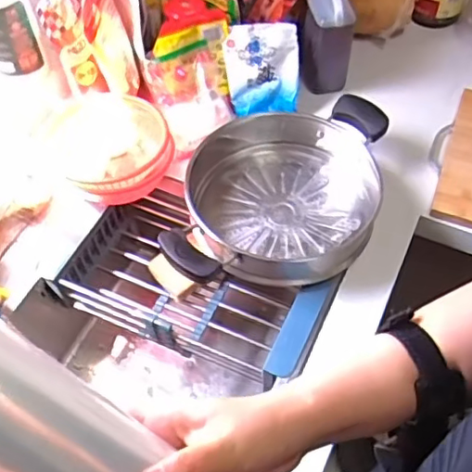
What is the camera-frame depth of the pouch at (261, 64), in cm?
92.0
